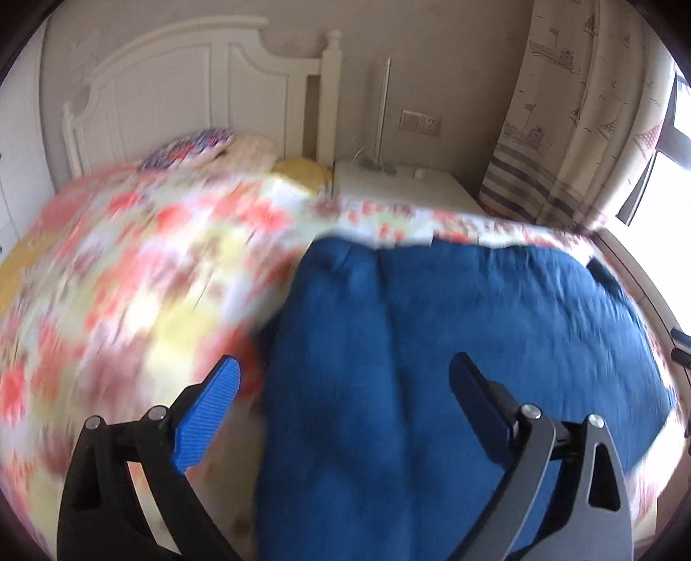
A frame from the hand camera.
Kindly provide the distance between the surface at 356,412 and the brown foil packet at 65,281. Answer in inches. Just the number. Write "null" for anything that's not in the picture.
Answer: null
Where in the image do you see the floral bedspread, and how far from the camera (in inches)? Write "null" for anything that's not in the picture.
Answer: 130,281, 7.7 inches
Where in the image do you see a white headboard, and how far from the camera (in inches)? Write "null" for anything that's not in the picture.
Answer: 186,86, 28.0 inches
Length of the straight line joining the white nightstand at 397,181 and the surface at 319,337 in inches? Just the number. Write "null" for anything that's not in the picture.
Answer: 33.3
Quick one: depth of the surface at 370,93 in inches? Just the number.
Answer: 33.0
